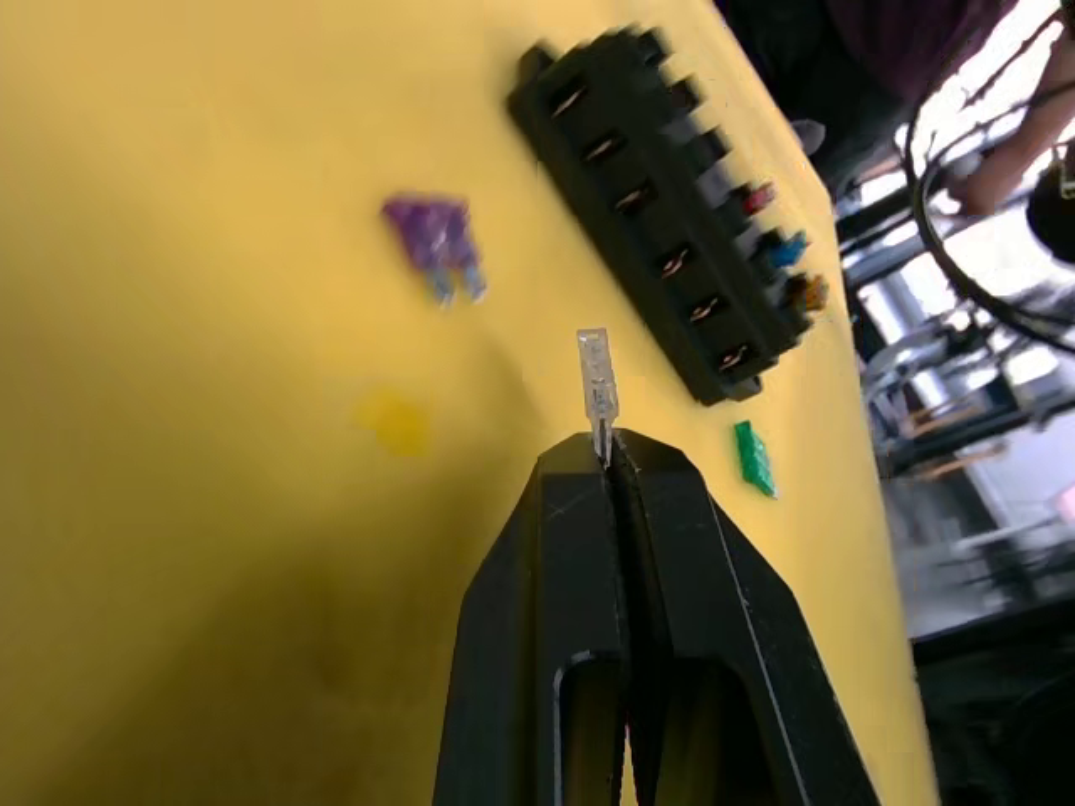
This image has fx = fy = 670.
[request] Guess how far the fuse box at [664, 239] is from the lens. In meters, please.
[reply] The depth is 0.16 m.
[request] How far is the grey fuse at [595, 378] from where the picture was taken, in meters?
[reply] It's about 0.10 m away.
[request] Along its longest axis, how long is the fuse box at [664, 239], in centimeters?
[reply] 9 cm.
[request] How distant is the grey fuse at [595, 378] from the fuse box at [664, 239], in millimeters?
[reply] About 73 mm apart.
